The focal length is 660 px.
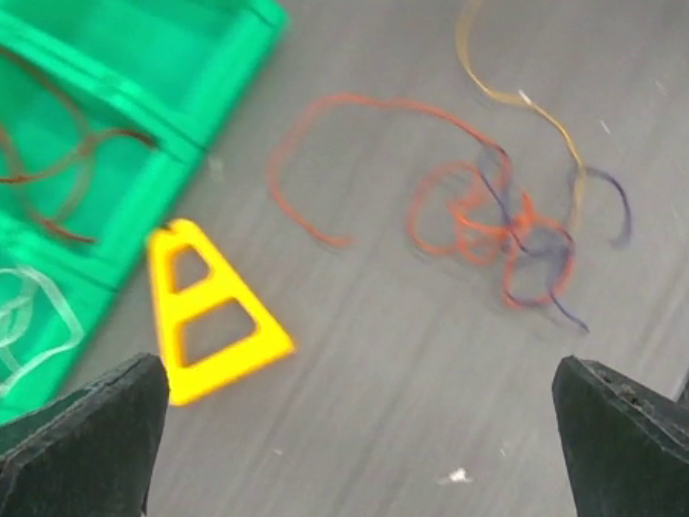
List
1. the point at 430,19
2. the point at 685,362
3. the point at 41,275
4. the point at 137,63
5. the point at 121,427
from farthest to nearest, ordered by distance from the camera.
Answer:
the point at 137,63, the point at 430,19, the point at 41,275, the point at 685,362, the point at 121,427

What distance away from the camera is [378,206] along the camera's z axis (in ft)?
1.60

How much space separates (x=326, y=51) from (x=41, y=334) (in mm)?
296

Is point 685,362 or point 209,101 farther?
point 209,101

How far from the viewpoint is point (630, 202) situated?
45.6 centimetres

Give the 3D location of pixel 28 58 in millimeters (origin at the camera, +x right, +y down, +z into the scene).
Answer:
(-220, -139, 477)

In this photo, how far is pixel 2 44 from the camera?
486 mm

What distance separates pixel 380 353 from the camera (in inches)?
18.34

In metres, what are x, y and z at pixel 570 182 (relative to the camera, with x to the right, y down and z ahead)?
(0.163, -0.055, 0.467)

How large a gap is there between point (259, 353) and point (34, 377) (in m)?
0.16

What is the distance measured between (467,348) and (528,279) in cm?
6.5

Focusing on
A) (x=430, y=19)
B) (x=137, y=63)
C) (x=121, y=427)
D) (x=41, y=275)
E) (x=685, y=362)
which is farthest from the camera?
(x=137, y=63)

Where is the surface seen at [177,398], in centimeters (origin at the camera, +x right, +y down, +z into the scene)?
(-11.7, 10.0, 46.9)

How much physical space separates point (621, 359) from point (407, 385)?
0.15 meters

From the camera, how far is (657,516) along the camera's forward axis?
93mm

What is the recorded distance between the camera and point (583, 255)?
17.90 inches

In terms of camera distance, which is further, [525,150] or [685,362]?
[525,150]

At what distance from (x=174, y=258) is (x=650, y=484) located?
1.459 feet

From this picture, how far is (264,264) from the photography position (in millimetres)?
494

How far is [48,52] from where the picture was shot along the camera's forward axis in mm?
470

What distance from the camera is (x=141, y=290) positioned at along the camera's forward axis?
50.7 cm

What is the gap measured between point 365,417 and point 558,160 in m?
0.23
